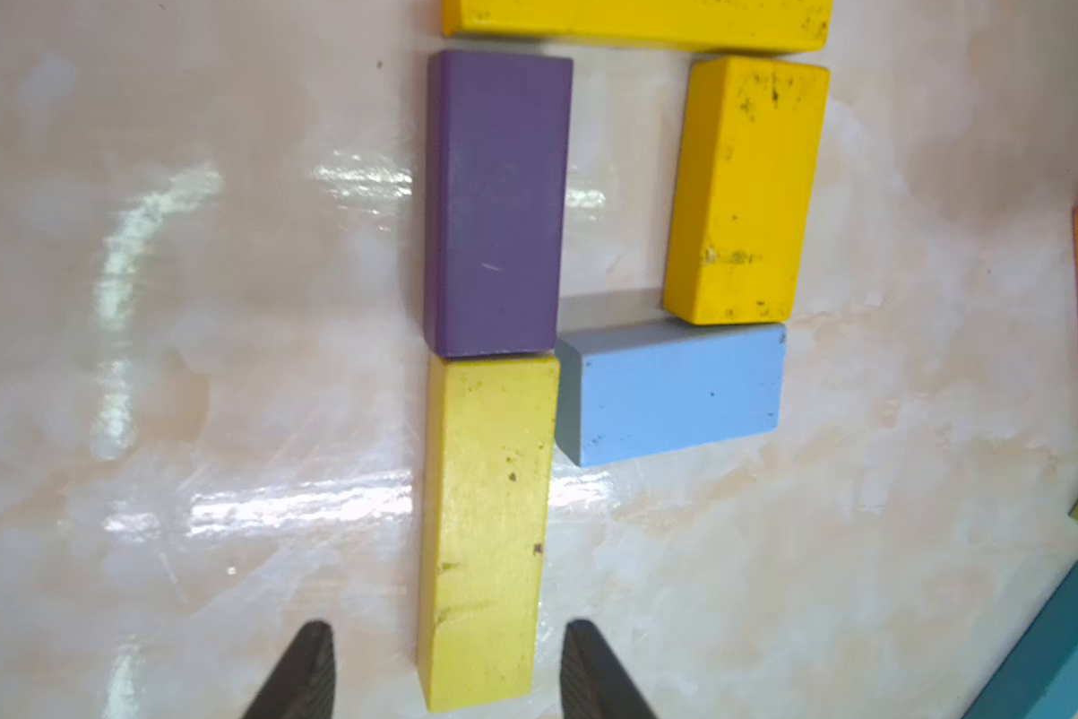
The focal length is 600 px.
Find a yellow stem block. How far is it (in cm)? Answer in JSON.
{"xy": [481, 525], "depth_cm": 14.5}
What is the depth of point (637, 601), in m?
0.184
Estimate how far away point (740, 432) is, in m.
0.160
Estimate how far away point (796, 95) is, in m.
0.142
